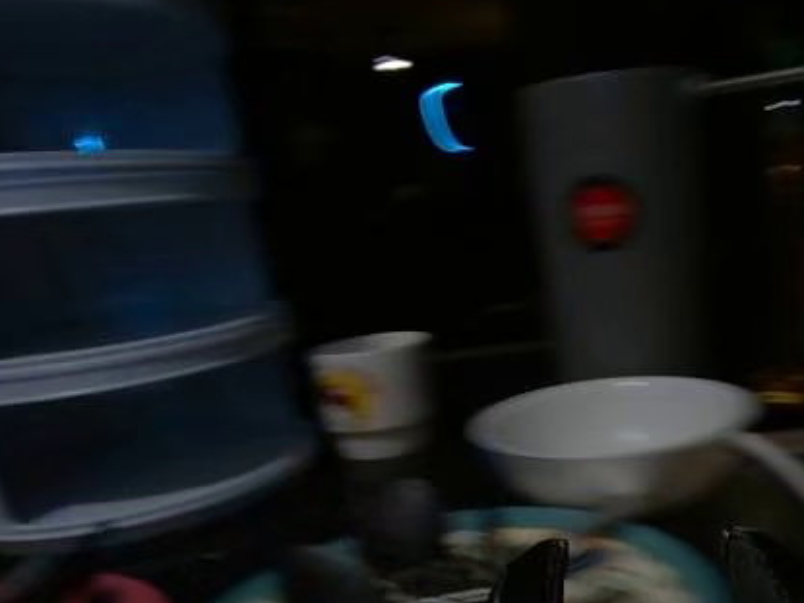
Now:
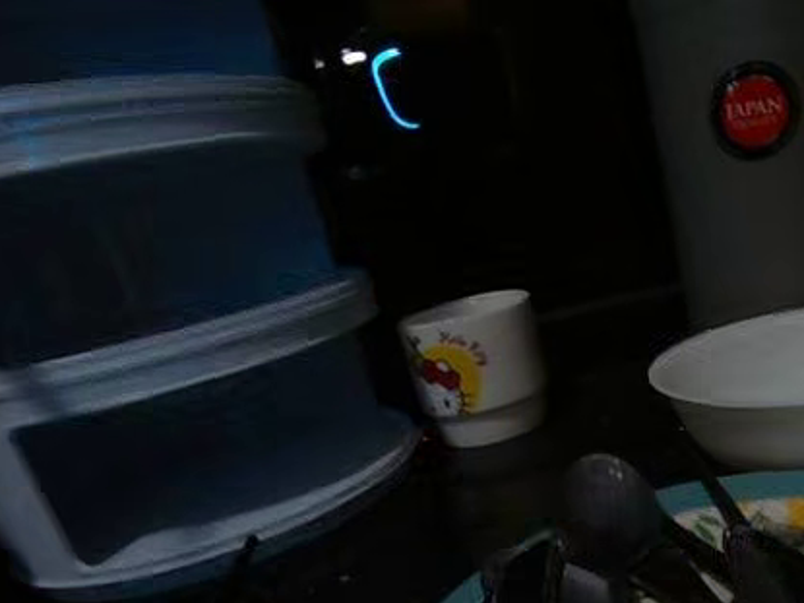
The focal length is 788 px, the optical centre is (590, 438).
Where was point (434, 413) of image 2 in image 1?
[331, 429]
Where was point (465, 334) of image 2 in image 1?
[364, 366]
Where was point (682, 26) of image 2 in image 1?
[552, 139]
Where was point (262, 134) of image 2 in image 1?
[194, 197]
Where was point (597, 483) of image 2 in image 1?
[399, 502]
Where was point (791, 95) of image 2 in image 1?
[635, 205]
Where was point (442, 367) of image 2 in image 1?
[340, 391]
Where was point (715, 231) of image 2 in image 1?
[572, 304]
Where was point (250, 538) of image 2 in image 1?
[150, 516]
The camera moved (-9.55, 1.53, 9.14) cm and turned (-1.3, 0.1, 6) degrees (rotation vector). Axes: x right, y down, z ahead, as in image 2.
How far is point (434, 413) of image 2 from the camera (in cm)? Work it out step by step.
Same point in image 1: (331, 429)
Lens distortion: small
With the camera's turn undone = (331, 429) rotated by (1.3, -0.1, -6) degrees = (329, 438)
Disparity in x = 329 - 434 = -105 px
Pixels from centre = 329 - 590 = -261 px
Depth = (focal length × move right - pixels from centre × move ahead) / disparity = (788 × (-9.55) - (-261) × 9.14) / (-105) = (-7525.4 - (-2385.54)) / (-105) = -5139.86 / (-105) = 49.0 cm
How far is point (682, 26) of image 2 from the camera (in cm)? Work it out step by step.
Same point in image 1: (552, 139)
Lens distortion: small
With the camera's turn undone = (552, 139) rotated by (1.3, -0.1, -6) degrees = (518, 124)
Disparity in x = 518 - 682 = -164 px
Pixels from centre = 518 - 590 = -72 px
Depth = (focal length × move right - pixels from centre × move ahead) / disparity = (788 × (-9.55) - (-72) × 9.14) / (-164) = (-7525.4 - (-658.08)) / (-164) = -6867.32 / (-164) = 41.9 cm
